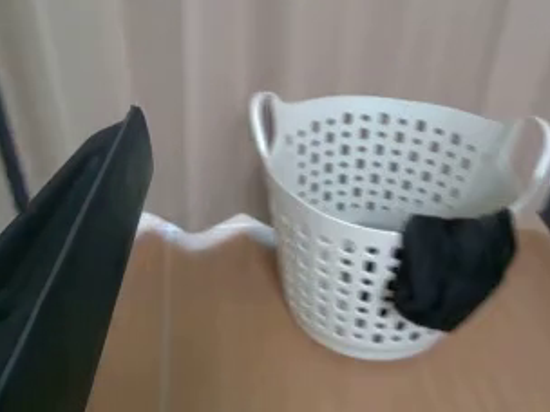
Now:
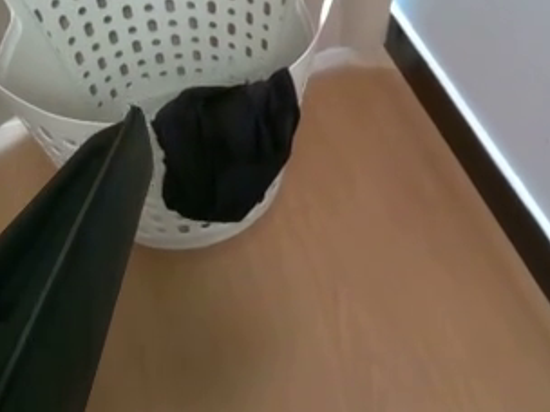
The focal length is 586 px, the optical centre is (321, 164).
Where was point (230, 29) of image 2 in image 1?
[425, 176]
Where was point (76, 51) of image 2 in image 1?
[301, 173]
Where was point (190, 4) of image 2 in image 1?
[396, 151]
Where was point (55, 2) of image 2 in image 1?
[300, 132]
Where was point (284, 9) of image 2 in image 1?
[483, 166]
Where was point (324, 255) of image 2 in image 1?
[491, 390]
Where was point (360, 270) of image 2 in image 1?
[526, 410]
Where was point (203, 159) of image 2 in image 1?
[438, 269]
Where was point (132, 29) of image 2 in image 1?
[344, 164]
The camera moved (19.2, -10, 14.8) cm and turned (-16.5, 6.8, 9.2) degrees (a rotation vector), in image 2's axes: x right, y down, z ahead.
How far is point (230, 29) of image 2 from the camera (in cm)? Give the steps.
Match in image 1: (425, 176)
Lens distortion: small
Without the rotation = (425, 176) rotated by (16.5, -6.8, -9.2) degrees = (344, -7)
Disparity in x = 344 - 230 = 114 px
Pixels from centre = 344 - 321 = 23 px
Depth = (focal length * move right - pixels from centre * move ahead) / disparity = (586 * 19.2 - 23 * 14.8) / 114 = (11251.2 - 340.4) / 114 = 10910.8 / 114 = 95.7 cm
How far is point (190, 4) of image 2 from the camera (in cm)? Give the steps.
Match in image 1: (396, 151)
Lens distortion: small
Without the rotation = (396, 151) rotated by (16.5, -6.8, -9.2) degrees = (311, -29)
Disparity in x = 311 - 190 = 121 px
Pixels from centre = 311 - 321 = -10 px
Depth = (focal length * move right - pixels from centre * move ahead) / disparity = (586 * 19.2 - (-10) * 14.8) / 121 = (11251.2 - (-148)) / 121 = 11399.2 / 121 = 94.2 cm
